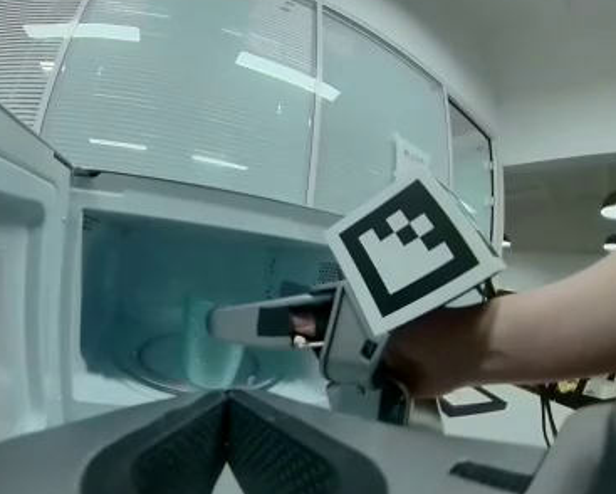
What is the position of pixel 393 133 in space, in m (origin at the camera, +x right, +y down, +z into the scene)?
(0.491, -0.615, 1.402)

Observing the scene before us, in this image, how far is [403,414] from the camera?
0.14m

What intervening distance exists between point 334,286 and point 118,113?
974mm

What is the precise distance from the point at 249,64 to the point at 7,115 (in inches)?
44.79

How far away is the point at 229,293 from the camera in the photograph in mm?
481

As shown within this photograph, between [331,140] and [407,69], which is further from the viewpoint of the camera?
[407,69]

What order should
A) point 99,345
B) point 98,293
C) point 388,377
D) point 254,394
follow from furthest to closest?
point 98,293, point 99,345, point 388,377, point 254,394

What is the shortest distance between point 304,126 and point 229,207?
991 mm

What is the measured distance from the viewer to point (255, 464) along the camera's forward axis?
0.246 ft

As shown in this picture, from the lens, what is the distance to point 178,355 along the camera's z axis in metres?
0.29

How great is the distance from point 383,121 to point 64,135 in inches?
57.89

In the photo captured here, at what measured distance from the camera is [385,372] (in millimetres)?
143

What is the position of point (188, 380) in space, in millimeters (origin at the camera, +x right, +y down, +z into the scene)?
(-116, 140, 219)

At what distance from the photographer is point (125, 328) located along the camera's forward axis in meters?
0.32

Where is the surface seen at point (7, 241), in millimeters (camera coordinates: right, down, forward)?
(-155, -8, 73)

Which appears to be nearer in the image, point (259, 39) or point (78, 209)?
point (78, 209)

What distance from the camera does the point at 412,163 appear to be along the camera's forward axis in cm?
148.6

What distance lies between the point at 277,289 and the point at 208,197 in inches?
11.01

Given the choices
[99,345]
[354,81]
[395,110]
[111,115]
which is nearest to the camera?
[99,345]

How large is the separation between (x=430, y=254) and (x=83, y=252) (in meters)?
0.24

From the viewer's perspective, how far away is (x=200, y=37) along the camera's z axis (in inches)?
32.61

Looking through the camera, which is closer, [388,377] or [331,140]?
[388,377]

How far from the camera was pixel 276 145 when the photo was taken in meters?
1.00
